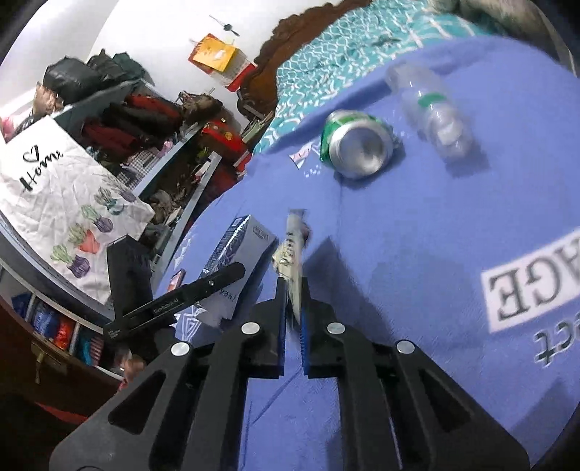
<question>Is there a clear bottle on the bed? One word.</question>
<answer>Yes</answer>
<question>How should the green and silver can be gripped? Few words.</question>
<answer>Gently around its sides, without denting it</answer>
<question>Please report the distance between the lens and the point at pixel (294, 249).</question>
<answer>Roughly 13.5 centimetres.</answer>
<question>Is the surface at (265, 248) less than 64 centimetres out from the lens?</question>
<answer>Yes.</answer>
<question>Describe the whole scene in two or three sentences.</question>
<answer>A black two-fingered gripper reaches over a bed with a blue-purple sheet, where a green and silver can, a clear bottle and a few other small items lie. A patterned teal and white fabric is near the wooden headboard. To the left are shelves of folded clothes and a white cloth printed with vegetables.</answer>
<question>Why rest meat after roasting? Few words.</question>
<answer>So it keeps its juices when cut</answer>
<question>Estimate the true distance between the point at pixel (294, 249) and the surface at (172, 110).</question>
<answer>Roughly 204.9 centimetres.</answer>
